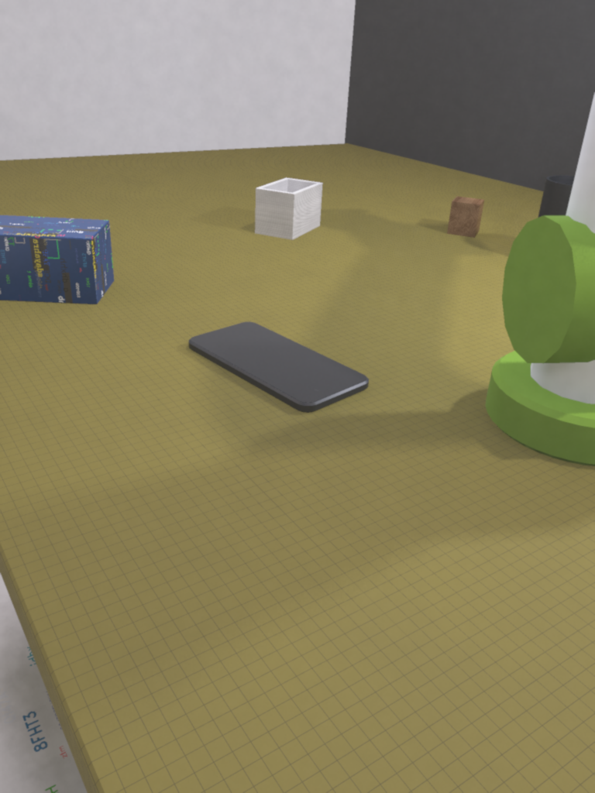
straight-line distance the block at pixel <465, 216> to the bin at pixel <287, 207>: 26 centimeters
the block at pixel <465, 216> depth estimate: 96 centimeters
nearer the camera, the spot at pixel <540, 123> or the bin at pixel <287, 207>: the bin at pixel <287, 207>
measured depth of the phone at pixel <280, 365>: 55 centimeters
camera proximity the spot at pixel <434, 140> vs the spot at pixel <274, 656>: the spot at pixel <274, 656>
measured depth of the spot at pixel <317, 336>: 63 centimeters
the spot at pixel <530, 153> depth from viewpoint: 130 centimeters
the spot at pixel <590, 348> distance to camera: 43 centimeters
